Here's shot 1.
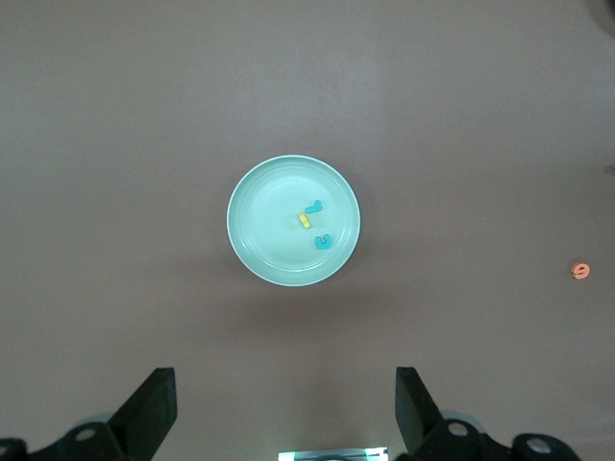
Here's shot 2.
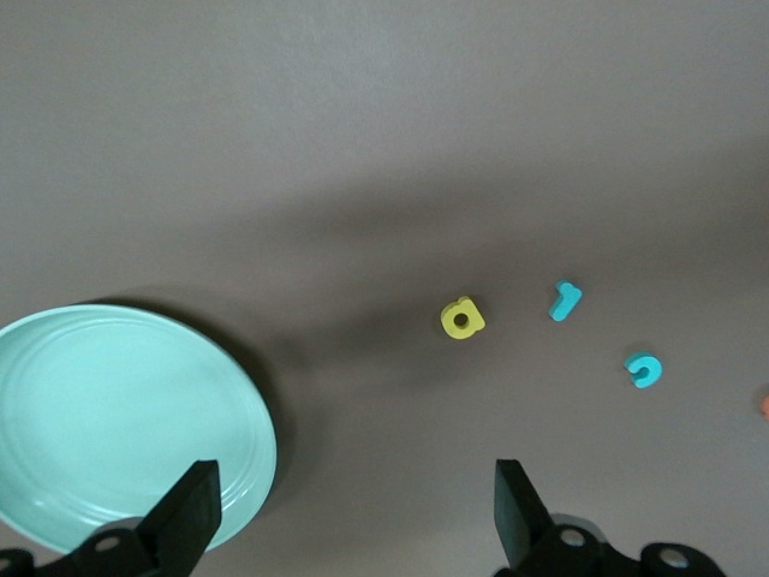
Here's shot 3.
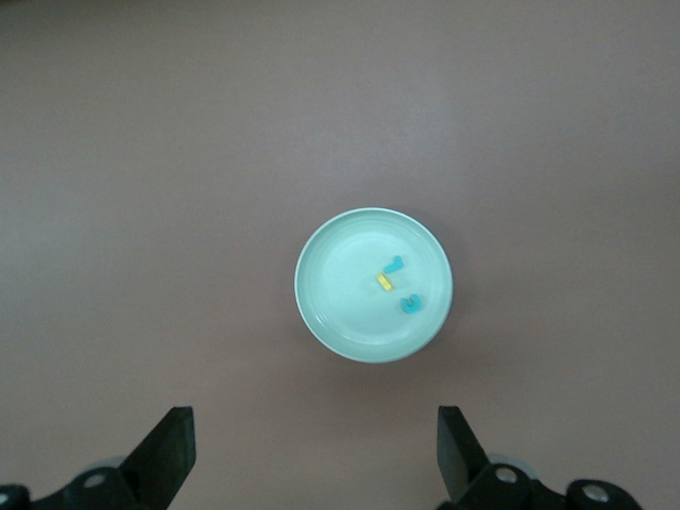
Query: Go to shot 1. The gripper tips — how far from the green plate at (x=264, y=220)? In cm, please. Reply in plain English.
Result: Measured at the fingertips, my distance to the green plate at (x=264, y=220) is 42.3 cm.
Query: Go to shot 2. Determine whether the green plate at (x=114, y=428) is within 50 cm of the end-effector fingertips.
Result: yes
